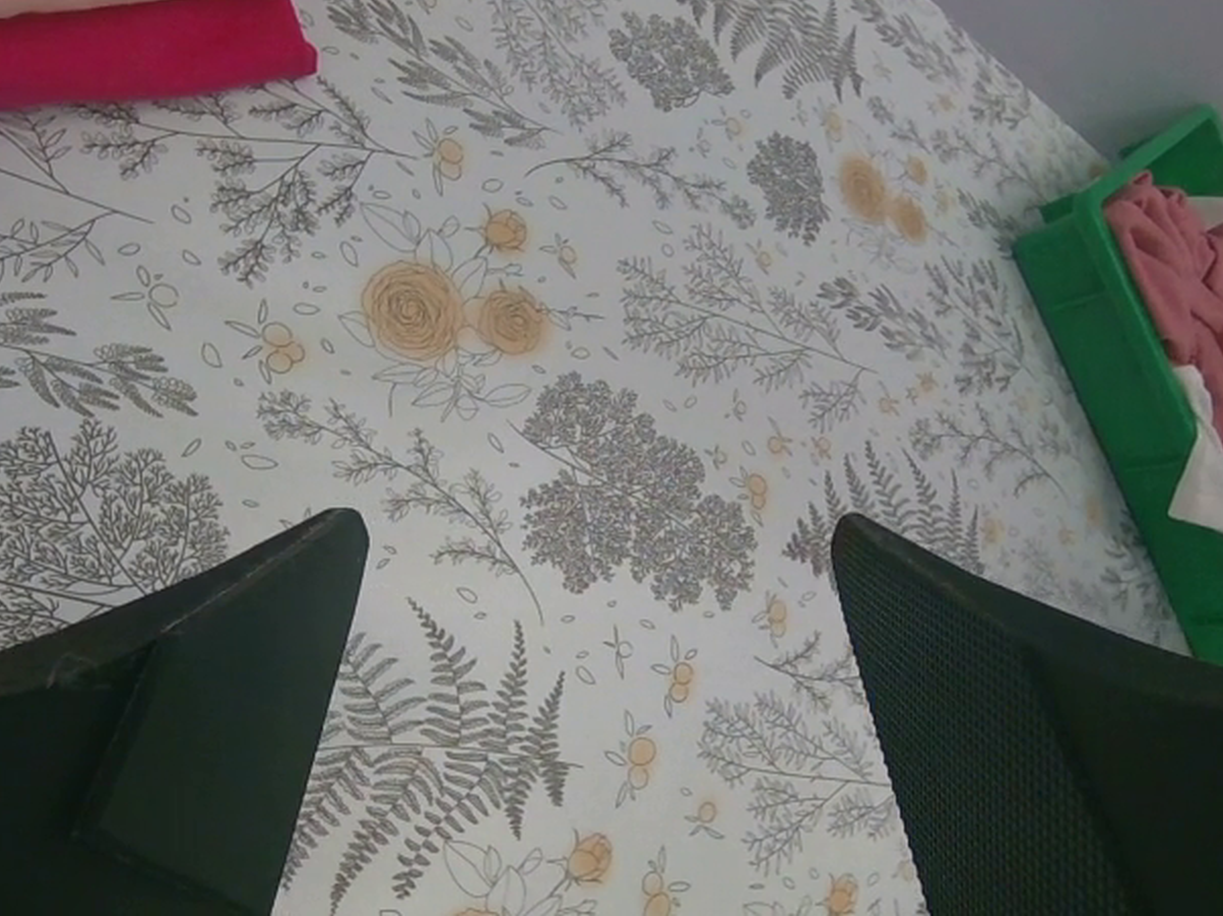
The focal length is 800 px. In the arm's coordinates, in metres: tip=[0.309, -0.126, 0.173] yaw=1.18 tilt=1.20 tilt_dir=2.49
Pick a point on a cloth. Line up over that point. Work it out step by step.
Cloth: at (206, 43)
Where the gripper would land: (354, 578)
Error right in the image ≈ -0.070 m
Error up in the image ≈ 0.170 m
Image right, in the arm's axes = (cos(yaw), sin(yaw)) = (cos(1.18), sin(1.18)) = (0.381, 0.925)
Image up, in the arm's axes = (-sin(yaw), cos(yaw)) = (-0.925, 0.381)
Move = error right × image right + error up × image up = -0.070 × (0.381, 0.925) + 0.170 × (-0.925, 0.381) = (-0.184, 0.000) m
Goal = tip + move = (0.309, -0.126) + (-0.184, 0.000) = (0.125, -0.126) m
Length of the move = √((-0.184)² + 0.000²) = 0.184 m
Lined up before the move (within 0.02 m)? 0.184 ≥ 0.02, so no
